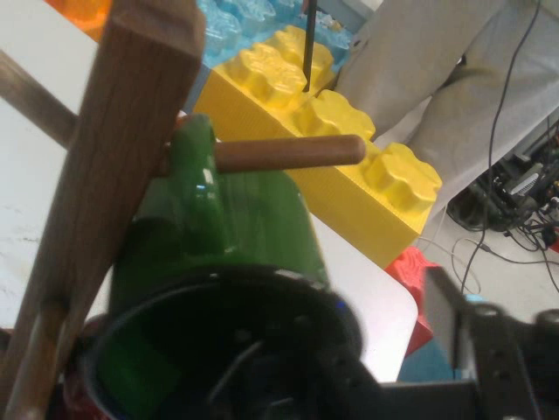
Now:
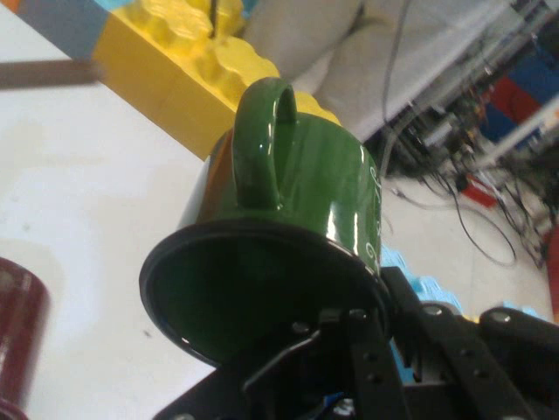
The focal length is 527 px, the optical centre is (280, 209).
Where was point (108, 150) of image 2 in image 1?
hidden
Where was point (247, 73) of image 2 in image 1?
[344, 125]
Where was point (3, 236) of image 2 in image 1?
hidden
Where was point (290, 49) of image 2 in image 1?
[385, 101]
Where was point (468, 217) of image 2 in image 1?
[558, 273]
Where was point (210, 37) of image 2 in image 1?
[304, 90]
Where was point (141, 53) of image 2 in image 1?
[240, 108]
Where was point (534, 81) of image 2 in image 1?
out of view
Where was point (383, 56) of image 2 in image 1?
[487, 106]
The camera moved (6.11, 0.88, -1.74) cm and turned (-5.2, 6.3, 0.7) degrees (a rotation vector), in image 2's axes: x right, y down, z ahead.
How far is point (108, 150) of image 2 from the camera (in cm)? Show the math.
Match in image 1: hidden, so can't triangulate
Depth by eye ≈ 54.6 cm
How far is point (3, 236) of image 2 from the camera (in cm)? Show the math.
Match in image 1: hidden, so can't triangulate
Depth by eye ≈ 43.2 cm
